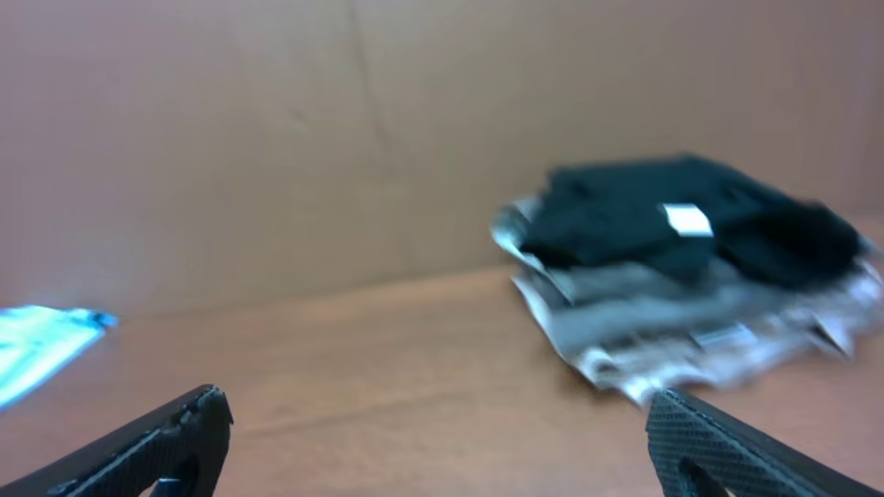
what sideways move puts the gripper in line with the small white label located at 688,221? Tell me briefly. About 20.1 centimeters to the right.
sideways offset the black garment located at 600,225 vs gripper
Tell me briefly. Just about 13.4 centimeters to the right.
How far away along the pointing direction is the black garment located at 600,225 from the gripper fingertips? Tell me briefly. 27.8 centimeters along the approach axis.
Tell me the along-axis distance from the gripper's tips to the small white label located at 688,221. Tell me briefly. Around 26.6 centimeters forward.
